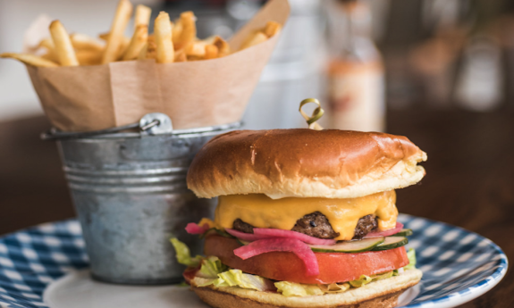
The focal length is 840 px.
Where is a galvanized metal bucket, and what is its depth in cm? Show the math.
Position in the image: (136, 197)
Edge pixels: (134, 124), (138, 283)
Size in the image = sqrt((138 - 134)^2 + (283 - 124)^2) = 159 px
Physical size: about 8.5 cm
Distance from the camera = focal length * physical size / size in the image = 840 * 8.5 / 159 = 44.9 cm
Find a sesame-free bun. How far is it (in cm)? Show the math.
Position in the image: (304, 164)
Edge pixels: (189, 168), (425, 159)
Size in the image = sqrt((425 - 189)^2 + (168 - 159)^2) = 236 px
Physical size: about 10.6 cm
Distance from the camera = focal length * physical size / size in the image = 840 * 10.6 / 236 = 37.7 cm
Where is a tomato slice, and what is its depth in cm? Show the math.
Position in the image: (297, 267)
Edge pixels: (204, 253), (408, 263)
Size in the image = sqrt((408 - 204)^2 + (263 - 253)^2) = 204 px
Physical size: about 9.3 cm
Distance from the camera = focal length * physical size / size in the image = 840 * 9.3 / 204 = 38.3 cm
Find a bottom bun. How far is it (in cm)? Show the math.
Position in the image: (327, 300)
Edge pixels: (202, 300), (420, 278)
Size in the image = sqrt((420 - 202)^2 + (300 - 278)^2) = 219 px
Physical size: about 10.0 cm
Distance from the camera = focal length * physical size / size in the image = 840 * 10.0 / 219 = 38.4 cm
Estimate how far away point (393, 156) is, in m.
0.38
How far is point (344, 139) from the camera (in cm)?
37.5
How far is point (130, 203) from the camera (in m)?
0.44
